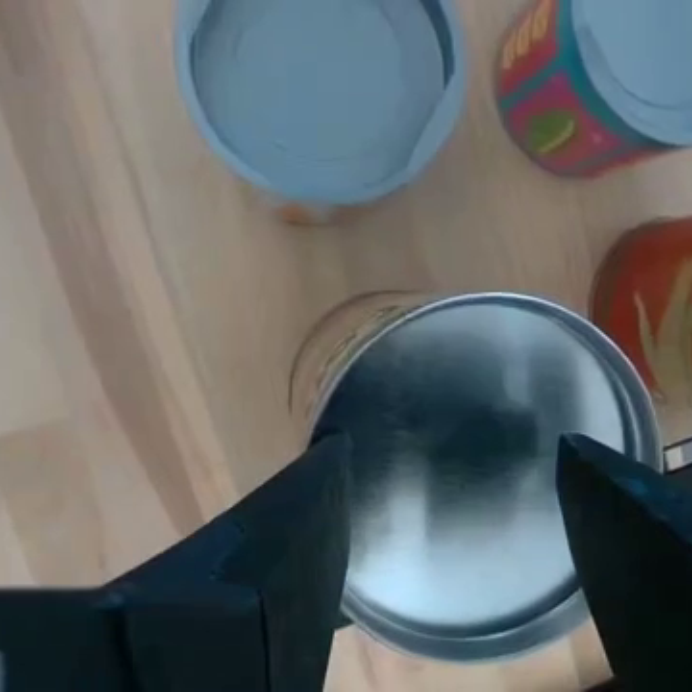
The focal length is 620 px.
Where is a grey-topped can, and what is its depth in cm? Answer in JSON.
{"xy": [454, 381], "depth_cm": 11.4}
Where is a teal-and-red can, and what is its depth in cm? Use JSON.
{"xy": [633, 77], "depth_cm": 15.8}
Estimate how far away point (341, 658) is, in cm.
37.4
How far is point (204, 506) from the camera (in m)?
0.348
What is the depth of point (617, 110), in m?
0.156
